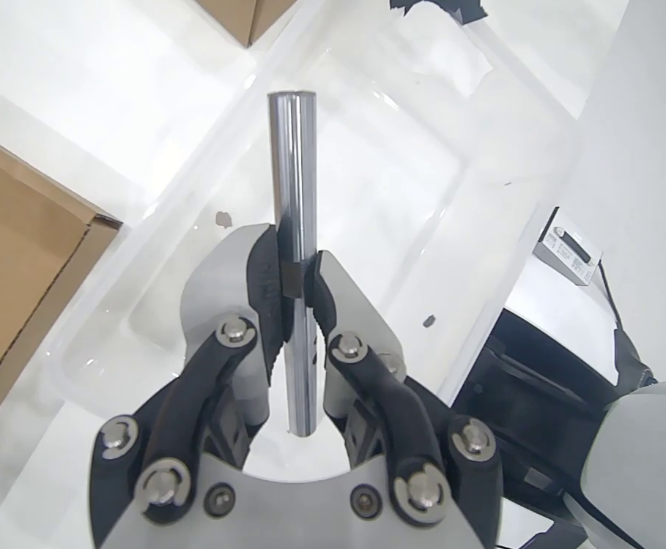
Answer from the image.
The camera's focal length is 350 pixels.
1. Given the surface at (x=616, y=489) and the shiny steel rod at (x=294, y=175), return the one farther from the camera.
The surface at (x=616, y=489)
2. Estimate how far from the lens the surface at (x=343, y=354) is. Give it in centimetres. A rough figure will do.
9 cm
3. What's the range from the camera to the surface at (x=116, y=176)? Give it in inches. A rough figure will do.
9 in
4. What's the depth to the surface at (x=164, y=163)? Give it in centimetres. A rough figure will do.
23 cm
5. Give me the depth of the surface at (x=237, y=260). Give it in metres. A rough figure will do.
0.10 m
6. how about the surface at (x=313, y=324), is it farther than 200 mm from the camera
No
